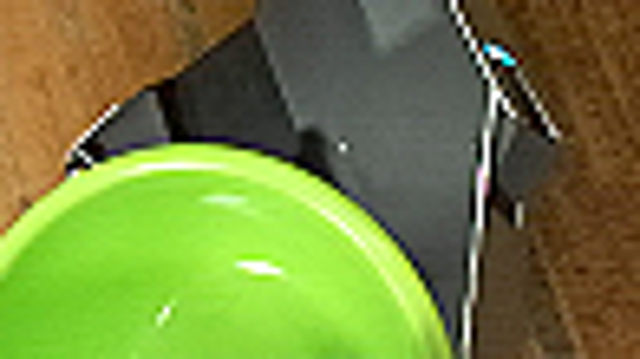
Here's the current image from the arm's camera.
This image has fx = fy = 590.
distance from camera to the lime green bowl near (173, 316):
19.2 centimetres
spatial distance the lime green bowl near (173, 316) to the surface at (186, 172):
5.3 centimetres
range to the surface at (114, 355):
18.7 centimetres
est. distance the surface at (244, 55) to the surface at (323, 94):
16.4 centimetres
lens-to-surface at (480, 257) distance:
58.3 centimetres
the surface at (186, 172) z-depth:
16.6 centimetres
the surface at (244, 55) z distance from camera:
77.5 centimetres
